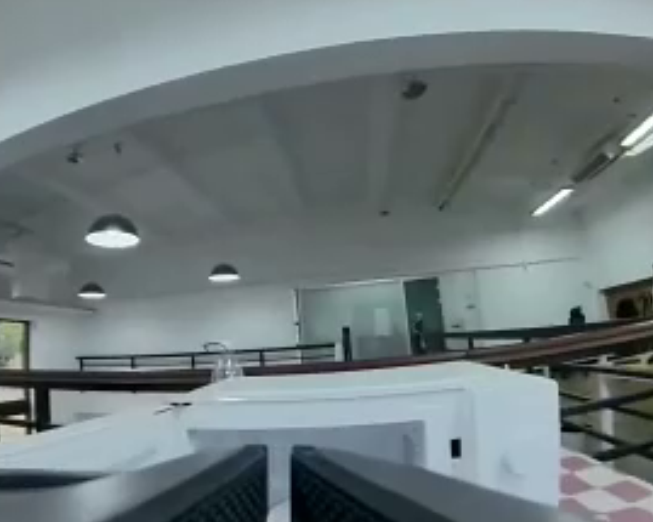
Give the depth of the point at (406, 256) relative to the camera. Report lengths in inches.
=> Approx. 203.3 in.
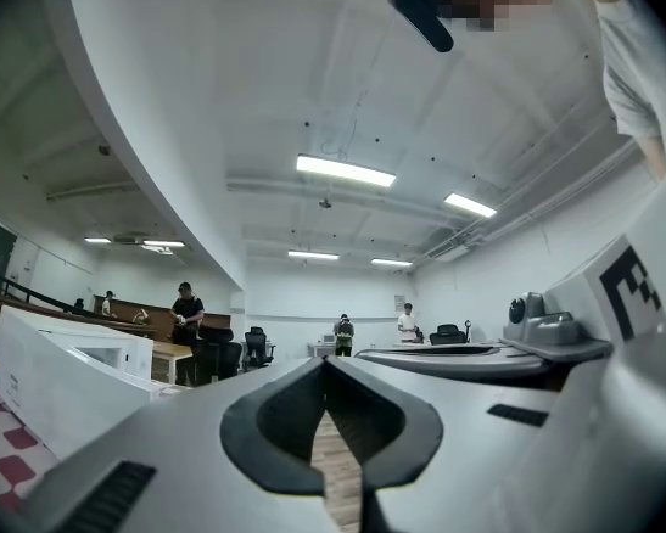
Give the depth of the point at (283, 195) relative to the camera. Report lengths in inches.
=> Approx. 119.1 in.
